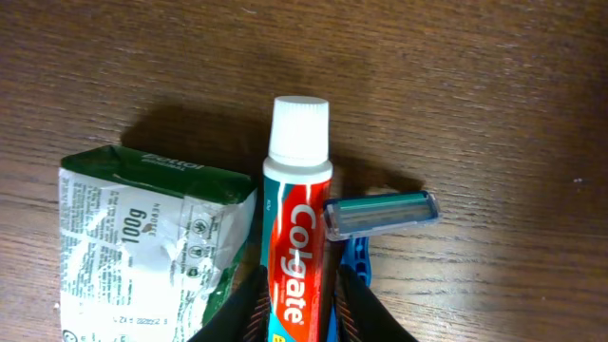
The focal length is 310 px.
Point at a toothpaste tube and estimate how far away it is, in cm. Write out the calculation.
Location: (298, 169)
Endpoints: (264, 218), (320, 220)
Span in the image = √((320 - 264)² + (220 - 218)²) = 56 px
Actual span ≈ 1.7 cm
Distance = focal length · actual span / span in the image = 310 · 1.7 / 56 = 9.4 cm
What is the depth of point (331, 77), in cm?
10.2
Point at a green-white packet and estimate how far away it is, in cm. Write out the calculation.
Location: (157, 210)
Endpoints: (62, 244), (243, 244)
Span in the image = 243 - 62 = 181 px
Actual span ≈ 5.3 cm
Distance = focal length · actual span / span in the image = 310 · 5.3 / 181 = 9.1 cm
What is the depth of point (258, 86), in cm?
10.4
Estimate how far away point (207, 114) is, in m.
0.107
